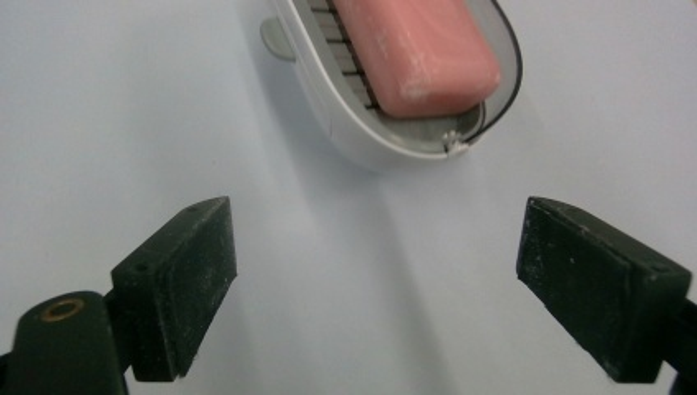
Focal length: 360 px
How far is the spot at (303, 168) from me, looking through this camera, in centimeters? Close to 18.0 cm.
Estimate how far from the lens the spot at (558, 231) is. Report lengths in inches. Maybe 3.2 in.
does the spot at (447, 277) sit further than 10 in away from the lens no
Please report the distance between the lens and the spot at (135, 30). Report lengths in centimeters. I'd say 19.6 cm.
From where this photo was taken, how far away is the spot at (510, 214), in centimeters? I'd estimate 17.8 cm.
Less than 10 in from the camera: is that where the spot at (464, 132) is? yes
